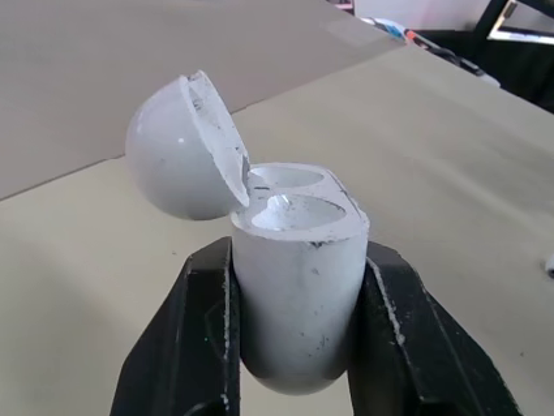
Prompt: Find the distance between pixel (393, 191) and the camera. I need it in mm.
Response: 344 mm.

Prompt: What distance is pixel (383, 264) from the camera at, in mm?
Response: 80 mm.

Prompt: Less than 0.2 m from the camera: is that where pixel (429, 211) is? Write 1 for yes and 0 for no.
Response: 0

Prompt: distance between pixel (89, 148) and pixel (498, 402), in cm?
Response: 25.0 cm.

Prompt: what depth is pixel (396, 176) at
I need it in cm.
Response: 36.1 cm.

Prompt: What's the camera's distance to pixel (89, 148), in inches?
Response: 10.6 in.

